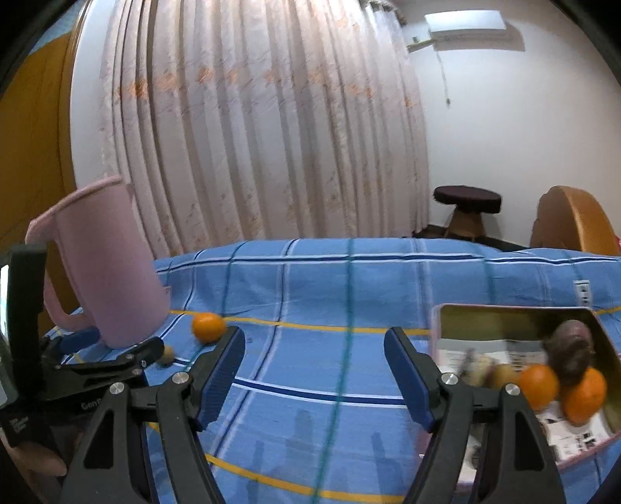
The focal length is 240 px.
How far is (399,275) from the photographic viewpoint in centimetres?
23.6

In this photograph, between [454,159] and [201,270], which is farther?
[454,159]

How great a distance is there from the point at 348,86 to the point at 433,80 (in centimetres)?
123.1

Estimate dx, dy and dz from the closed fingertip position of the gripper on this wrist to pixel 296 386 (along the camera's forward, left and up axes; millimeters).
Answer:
(54, 15, -64)

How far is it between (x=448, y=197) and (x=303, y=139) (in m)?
1.182

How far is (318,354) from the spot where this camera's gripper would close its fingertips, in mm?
95

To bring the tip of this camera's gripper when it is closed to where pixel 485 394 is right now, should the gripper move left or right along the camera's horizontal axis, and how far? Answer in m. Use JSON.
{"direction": "right", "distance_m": 0.065}

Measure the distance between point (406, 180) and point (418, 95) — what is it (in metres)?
0.956

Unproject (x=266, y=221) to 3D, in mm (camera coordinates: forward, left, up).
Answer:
(1145, 231, 227)

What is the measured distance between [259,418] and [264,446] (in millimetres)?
26

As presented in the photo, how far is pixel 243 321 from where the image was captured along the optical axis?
10.39 inches

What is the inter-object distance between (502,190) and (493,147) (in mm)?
419

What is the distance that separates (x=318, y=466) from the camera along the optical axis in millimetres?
116

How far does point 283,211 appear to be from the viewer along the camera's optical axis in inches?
44.88

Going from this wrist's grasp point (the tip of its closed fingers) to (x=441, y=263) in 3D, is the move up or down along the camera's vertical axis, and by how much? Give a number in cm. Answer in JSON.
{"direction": "up", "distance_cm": 4.0}

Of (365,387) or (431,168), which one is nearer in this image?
(365,387)

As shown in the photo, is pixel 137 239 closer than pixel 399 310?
No

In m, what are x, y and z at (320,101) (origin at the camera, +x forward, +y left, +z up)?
(1.016, -0.040, 0.859)

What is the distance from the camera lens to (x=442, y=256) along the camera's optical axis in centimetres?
22.9

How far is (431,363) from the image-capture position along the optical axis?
8.1 centimetres

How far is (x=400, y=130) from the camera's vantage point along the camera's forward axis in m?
1.616

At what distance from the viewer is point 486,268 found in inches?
7.97

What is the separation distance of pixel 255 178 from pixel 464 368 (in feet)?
3.598

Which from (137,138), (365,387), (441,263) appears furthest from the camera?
(137,138)

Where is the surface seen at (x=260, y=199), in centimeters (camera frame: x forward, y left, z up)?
(108.5, 25.2, 32.3)

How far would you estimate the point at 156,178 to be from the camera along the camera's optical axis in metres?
0.686

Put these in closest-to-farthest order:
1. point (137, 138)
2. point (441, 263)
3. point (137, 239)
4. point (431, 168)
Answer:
point (441, 263), point (137, 239), point (137, 138), point (431, 168)
